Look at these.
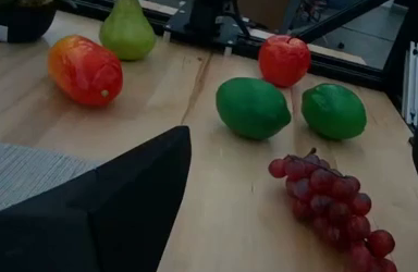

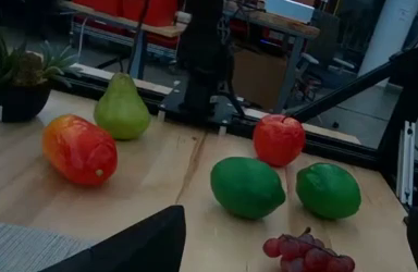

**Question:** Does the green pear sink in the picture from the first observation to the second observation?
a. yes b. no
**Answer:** a

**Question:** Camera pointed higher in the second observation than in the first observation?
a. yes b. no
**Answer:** a

